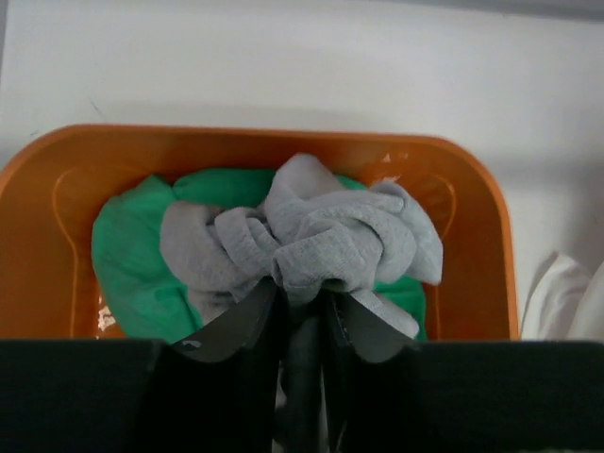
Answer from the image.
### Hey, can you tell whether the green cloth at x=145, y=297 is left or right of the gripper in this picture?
Left.

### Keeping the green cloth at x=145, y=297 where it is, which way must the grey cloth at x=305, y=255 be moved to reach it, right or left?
Left.

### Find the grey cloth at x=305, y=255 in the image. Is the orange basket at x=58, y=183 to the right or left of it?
Left.

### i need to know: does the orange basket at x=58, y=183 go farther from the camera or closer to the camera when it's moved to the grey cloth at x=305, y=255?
Closer.

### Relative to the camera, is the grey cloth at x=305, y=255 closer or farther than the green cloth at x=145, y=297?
Closer.

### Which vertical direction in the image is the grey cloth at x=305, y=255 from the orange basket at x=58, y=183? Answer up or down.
Down.

